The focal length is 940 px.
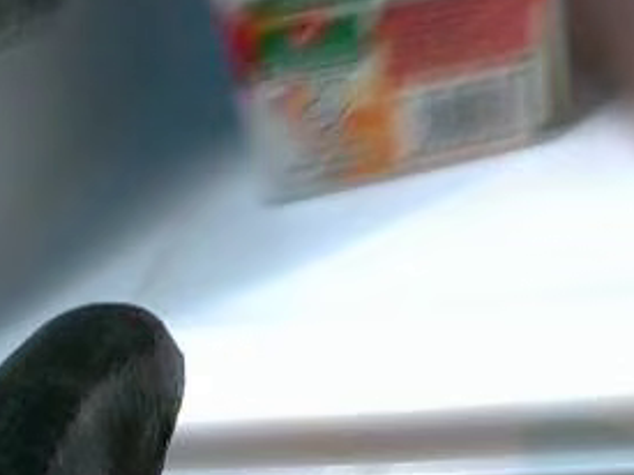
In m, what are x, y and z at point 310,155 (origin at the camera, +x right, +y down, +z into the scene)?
(-0.001, -0.018, 0.209)

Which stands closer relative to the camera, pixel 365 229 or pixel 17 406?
pixel 17 406

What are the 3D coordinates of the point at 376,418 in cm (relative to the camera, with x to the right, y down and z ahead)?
(1.0, 2.9, 14.8)

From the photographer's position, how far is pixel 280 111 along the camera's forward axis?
204 mm

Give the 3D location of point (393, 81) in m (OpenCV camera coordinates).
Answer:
(0.016, -0.033, 0.199)

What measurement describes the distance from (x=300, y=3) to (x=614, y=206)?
0.246 feet

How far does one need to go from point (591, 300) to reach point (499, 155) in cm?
5.6

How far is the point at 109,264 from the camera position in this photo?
208mm

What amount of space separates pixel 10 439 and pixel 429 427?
0.283 ft

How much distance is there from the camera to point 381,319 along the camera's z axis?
171mm

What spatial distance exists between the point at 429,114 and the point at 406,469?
0.087 m

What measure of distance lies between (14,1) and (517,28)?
0.112 m

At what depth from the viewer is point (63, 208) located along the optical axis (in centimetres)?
21.8

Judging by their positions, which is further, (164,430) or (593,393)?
(593,393)

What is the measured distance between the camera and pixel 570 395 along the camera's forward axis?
0.141 metres

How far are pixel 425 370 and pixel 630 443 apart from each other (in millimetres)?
38

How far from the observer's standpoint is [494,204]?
0.644ft

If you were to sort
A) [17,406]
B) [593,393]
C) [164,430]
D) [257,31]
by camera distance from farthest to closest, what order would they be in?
[257,31], [593,393], [164,430], [17,406]

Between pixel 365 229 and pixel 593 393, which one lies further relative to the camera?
pixel 365 229

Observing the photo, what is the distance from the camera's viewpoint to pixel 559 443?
136 millimetres

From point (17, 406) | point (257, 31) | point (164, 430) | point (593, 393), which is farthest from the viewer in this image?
point (257, 31)

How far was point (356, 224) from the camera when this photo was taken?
0.659ft

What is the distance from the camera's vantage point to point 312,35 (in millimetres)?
195
